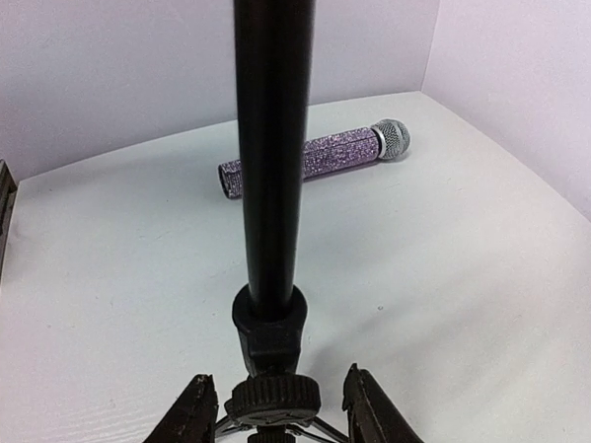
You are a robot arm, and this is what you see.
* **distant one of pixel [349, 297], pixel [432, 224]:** pixel [432, 224]
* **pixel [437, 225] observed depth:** 343 mm
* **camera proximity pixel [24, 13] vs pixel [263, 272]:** pixel [263, 272]
